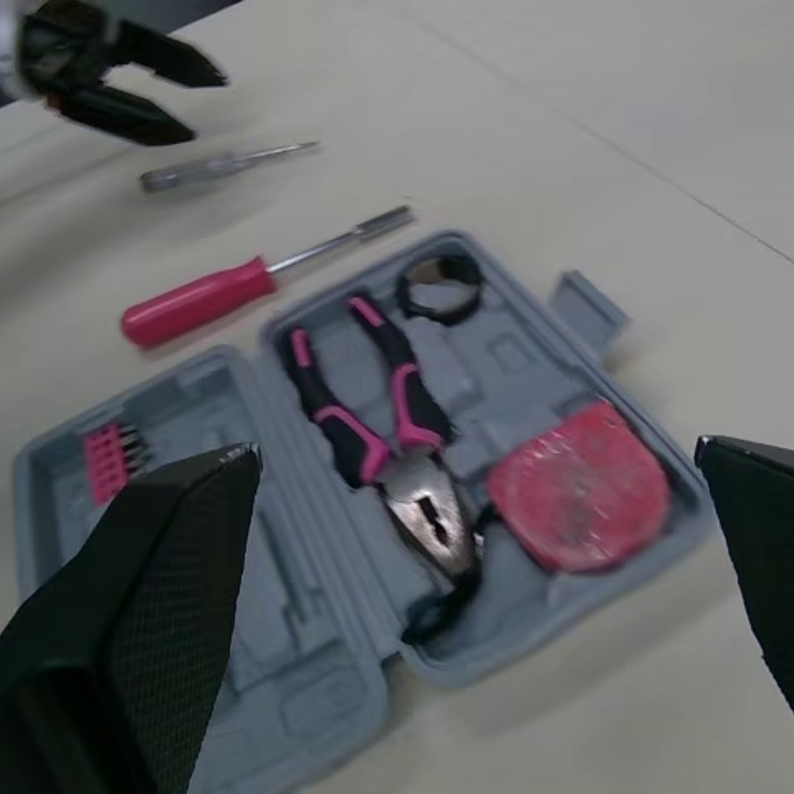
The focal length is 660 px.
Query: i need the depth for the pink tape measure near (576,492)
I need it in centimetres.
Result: Around 23.0 centimetres
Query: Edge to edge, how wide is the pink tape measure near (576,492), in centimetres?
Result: Around 5.8 centimetres
